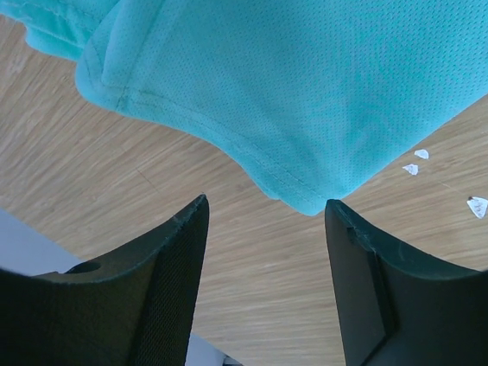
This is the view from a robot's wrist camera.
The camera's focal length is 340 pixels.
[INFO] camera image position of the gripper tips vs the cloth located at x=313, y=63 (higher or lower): Lower.
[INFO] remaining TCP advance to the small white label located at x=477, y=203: 0.3 in.
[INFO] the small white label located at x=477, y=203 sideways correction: Right 4.1 in.
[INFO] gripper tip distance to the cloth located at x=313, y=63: 2.4 in.
